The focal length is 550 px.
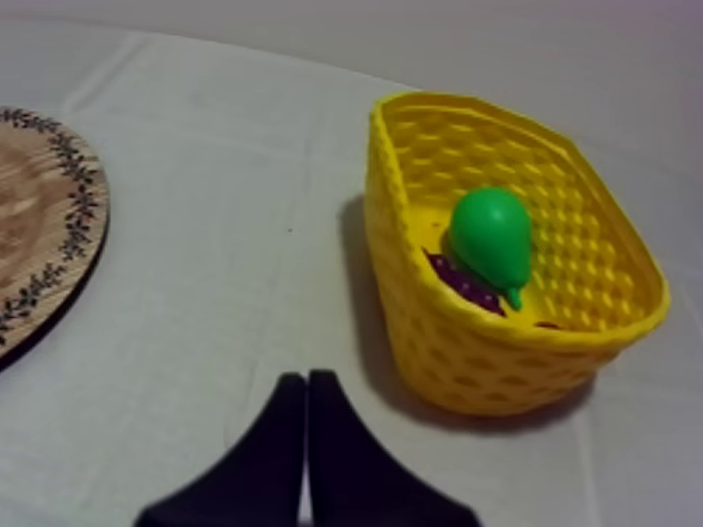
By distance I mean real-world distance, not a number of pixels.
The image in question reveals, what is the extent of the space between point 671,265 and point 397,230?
0.390 meters

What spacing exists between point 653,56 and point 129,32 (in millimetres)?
655

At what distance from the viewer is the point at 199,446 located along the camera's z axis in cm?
26.7

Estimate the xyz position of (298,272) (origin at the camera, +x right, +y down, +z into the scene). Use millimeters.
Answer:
(-36, 6, 373)

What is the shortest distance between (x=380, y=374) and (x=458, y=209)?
0.482ft

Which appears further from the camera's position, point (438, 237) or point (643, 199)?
point (643, 199)

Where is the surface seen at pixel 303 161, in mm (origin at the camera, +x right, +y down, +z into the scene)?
(-41, -88, 466)

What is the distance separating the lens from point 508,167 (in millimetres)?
432

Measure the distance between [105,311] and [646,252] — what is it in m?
0.346

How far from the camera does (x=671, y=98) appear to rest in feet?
2.037

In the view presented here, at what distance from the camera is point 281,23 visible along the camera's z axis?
58.6 centimetres

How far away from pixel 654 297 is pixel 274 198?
286 millimetres

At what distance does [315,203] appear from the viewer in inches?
16.88

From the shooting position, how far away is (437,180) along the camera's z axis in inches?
17.13

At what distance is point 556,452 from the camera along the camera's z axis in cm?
31.7

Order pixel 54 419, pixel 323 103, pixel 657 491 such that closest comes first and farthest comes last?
pixel 54 419, pixel 657 491, pixel 323 103

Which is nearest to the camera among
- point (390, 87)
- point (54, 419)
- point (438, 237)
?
point (54, 419)

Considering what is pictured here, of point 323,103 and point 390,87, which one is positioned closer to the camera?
point 323,103

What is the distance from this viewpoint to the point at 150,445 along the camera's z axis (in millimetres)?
260

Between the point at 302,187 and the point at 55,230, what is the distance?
7.82 inches

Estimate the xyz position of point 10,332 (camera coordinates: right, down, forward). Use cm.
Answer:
(-19.5, 4.0, 26.8)

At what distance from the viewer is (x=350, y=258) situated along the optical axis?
0.396m

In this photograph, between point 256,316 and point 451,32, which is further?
point 451,32
